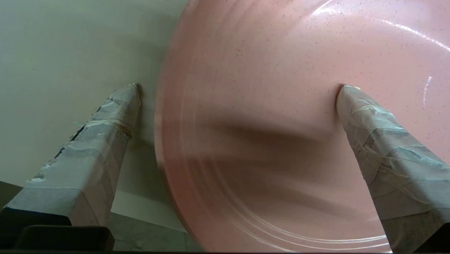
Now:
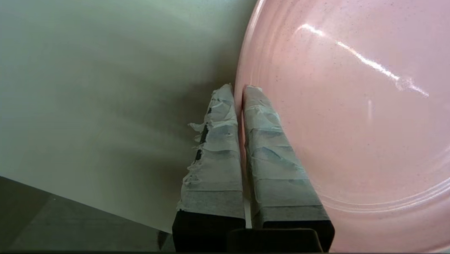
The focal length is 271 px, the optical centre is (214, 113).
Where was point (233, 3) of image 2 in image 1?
out of view
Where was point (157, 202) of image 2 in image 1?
[148, 188]
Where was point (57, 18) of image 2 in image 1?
out of view
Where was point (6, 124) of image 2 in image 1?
out of view
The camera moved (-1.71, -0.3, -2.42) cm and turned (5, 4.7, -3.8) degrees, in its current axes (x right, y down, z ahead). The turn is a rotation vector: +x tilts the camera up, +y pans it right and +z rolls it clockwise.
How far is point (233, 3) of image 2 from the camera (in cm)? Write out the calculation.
Same point in image 1: out of view, so can't triangulate
Depth ≈ 13.1 cm
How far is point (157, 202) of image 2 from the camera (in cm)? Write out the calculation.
Same point in image 1: (148, 188)
Lens distortion: small
With the camera's turn undone = (148, 188) rotated by (-5, -4.7, 3.8) degrees = (116, 211)
Shift in x = 116 − 157 = -41 px
Pixels from centre = 116 − 214 = -98 px
Depth = (focal length × move right − pixels from centre × move ahead) ÷ shift = (271 × (-1.71) − (-98) × (-2.42)) ÷ (-41) = (-463.41 − 237.16) ÷ (-41) = -700.57 ÷ (-41) = 17.1 cm
